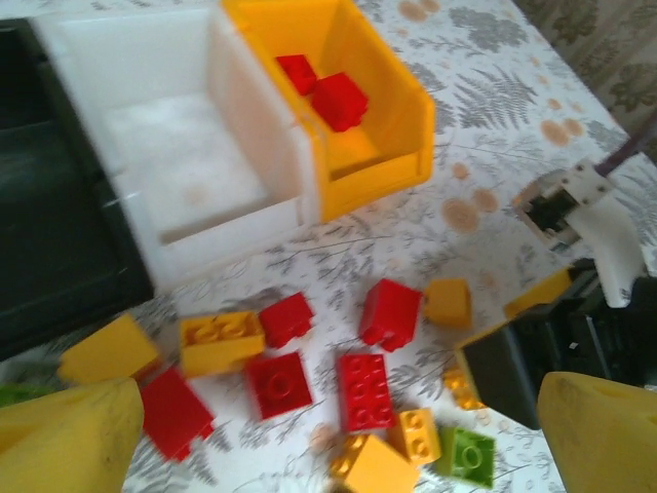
Prompt: Which side, left or right, should the arm veer to avoid clipping the red lego seen at (177, 418)?
A. right
B. left
Response: A.

Prompt: If a person has spotted the red lego seen at (177, 418), is looking rightward in the picture the right advice for finding the lime green lego seen at (468, 451)?
A. no
B. yes
Response: B.

Prompt: Would a gripper starting at the right edge of the image have less or more risk of hitting the lime green lego seen at (468, 451) than one at the left edge?
A. more
B. less
Response: A.

